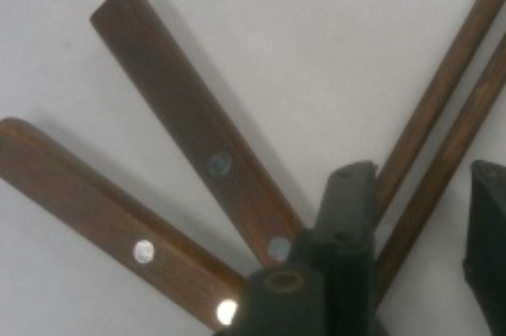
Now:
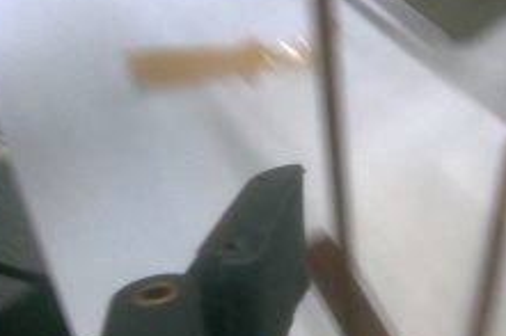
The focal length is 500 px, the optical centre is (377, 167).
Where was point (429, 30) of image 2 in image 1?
out of view
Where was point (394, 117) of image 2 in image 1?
out of view
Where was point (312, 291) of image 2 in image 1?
[131, 82]
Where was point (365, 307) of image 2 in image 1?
[195, 93]
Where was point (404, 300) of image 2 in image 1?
[261, 78]
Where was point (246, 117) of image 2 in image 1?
out of view
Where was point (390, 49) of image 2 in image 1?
out of view
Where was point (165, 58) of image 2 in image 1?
out of view
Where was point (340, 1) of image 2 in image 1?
out of view
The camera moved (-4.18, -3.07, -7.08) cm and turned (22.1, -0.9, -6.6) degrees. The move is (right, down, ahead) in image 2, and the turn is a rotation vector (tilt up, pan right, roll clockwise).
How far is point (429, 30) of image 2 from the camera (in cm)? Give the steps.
In image 1: out of view, so can't triangulate
Depth by eye ≈ 29.3 cm
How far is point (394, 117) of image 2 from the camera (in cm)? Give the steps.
In image 1: out of view, so can't triangulate
Depth by eye ≈ 26.3 cm
